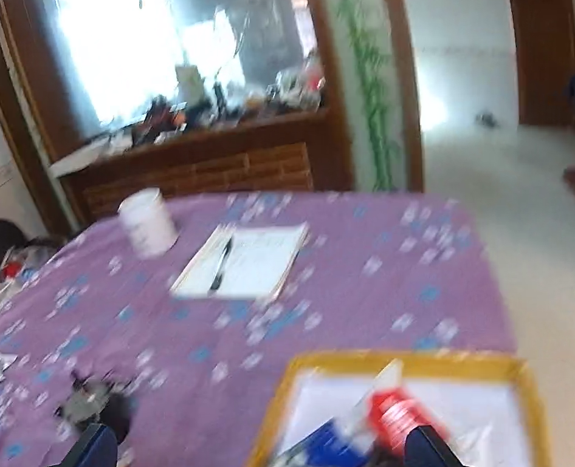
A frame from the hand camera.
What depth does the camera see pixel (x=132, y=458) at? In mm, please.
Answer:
298 millimeters.
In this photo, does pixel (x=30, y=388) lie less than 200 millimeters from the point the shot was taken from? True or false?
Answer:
False.
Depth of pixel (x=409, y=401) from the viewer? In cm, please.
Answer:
26.2 centimeters.
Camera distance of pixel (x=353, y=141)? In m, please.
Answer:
1.331 meters.
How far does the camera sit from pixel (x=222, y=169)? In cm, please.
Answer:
132.5 centimeters.
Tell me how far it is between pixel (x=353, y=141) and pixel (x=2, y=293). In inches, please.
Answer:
55.5 inches.
